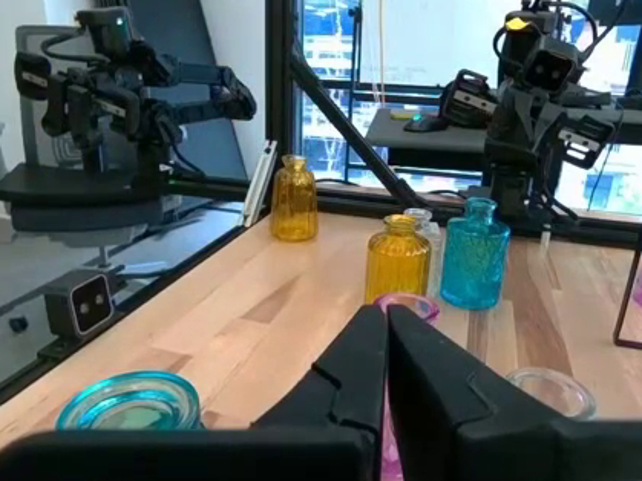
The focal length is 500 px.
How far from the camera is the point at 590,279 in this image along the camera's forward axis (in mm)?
584

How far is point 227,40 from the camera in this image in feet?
9.427

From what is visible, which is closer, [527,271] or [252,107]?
[527,271]

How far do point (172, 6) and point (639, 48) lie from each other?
92.09 inches

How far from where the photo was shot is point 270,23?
28.70 inches

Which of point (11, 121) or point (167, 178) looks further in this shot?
point (11, 121)

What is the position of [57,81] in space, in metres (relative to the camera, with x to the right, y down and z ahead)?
(-0.346, -0.209, 0.662)

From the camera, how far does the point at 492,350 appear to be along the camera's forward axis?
44.3cm

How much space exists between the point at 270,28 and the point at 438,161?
20.78 inches

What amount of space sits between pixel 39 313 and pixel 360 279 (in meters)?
1.970

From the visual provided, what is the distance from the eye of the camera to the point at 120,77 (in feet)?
2.339

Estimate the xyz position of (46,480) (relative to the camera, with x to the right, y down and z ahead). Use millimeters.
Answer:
(-20, 18, 37)

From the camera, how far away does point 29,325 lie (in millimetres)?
2014

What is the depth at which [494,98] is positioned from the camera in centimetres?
56.3

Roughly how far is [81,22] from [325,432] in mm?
793

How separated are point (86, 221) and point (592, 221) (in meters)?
1.453

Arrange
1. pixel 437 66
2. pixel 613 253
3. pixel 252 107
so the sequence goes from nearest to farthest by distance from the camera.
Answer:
pixel 613 253 → pixel 252 107 → pixel 437 66

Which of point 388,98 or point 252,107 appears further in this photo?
point 388,98

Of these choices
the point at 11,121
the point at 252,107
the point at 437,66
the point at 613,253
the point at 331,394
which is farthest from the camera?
the point at 437,66

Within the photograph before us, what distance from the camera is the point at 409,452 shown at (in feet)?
0.273

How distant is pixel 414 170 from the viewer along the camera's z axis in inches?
45.08

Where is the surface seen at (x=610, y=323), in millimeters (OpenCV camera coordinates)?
(292, 84, 487)

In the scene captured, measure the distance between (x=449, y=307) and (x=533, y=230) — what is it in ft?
0.904
